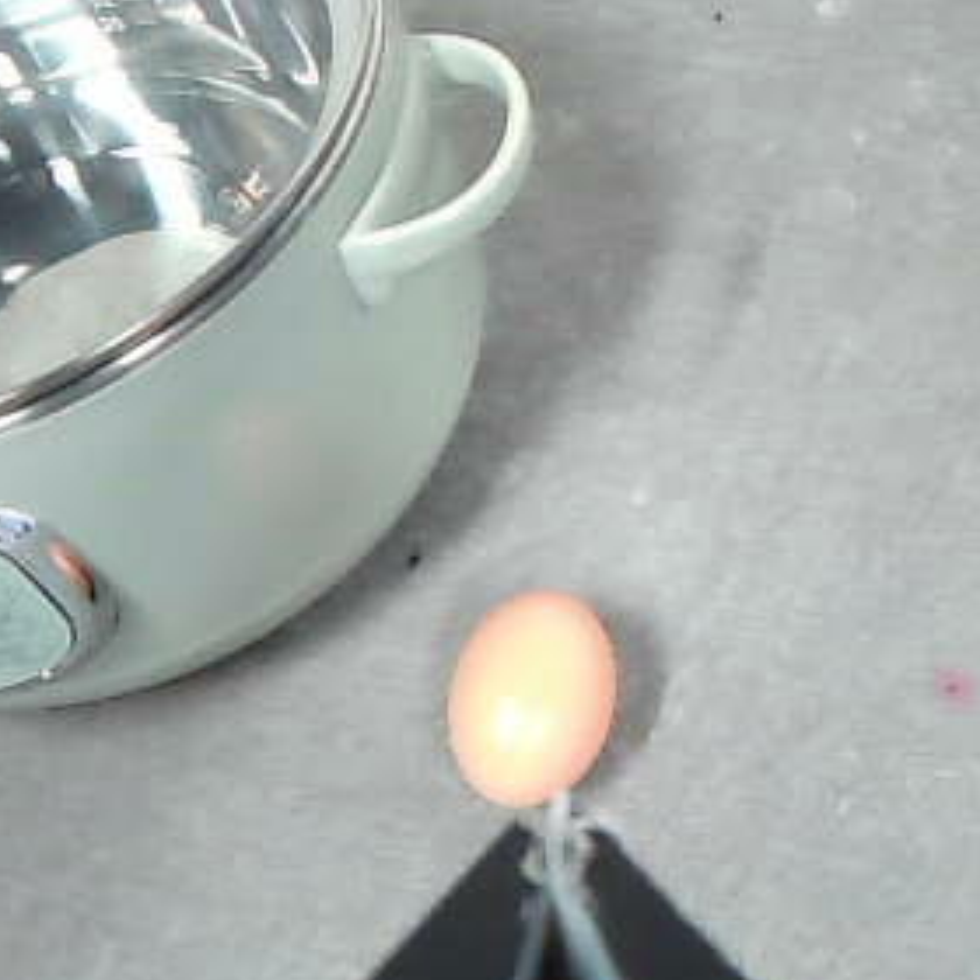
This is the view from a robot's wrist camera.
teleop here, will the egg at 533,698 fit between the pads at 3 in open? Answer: yes
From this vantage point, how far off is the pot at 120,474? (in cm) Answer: Roughly 35.9 cm.
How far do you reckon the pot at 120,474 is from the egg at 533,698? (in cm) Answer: Roughly 11.4 cm.
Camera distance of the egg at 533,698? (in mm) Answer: About 395 mm from the camera.
